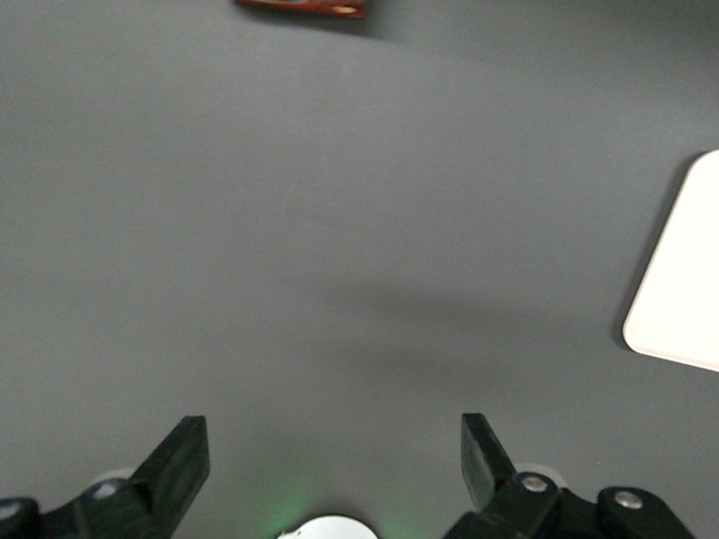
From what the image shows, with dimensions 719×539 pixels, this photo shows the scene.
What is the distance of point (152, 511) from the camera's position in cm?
11.2

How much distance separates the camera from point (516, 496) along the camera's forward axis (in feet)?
0.33

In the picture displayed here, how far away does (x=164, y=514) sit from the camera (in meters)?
0.12

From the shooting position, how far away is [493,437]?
12.9cm

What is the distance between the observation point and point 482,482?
12.1cm
